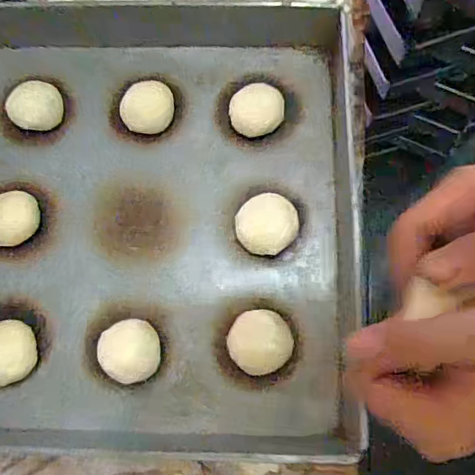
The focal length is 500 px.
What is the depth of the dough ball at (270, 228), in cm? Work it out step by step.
Opposite edges: (234, 224), (299, 224)
True span ≈ 6.2 cm
Span in pixels = 299 - 234 = 65 px
Depth = focal length × true span / span in pixels = 500 × 6.2 / 65 = 47.7 cm
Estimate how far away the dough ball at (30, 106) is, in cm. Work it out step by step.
Opposite edges: (3, 106), (64, 106)
True span ≈ 6.3 cm
Span in pixels = 64 - 3 = 61 px
Depth = focal length × true span / span in pixels = 500 × 6.3 / 61 = 51.6 cm
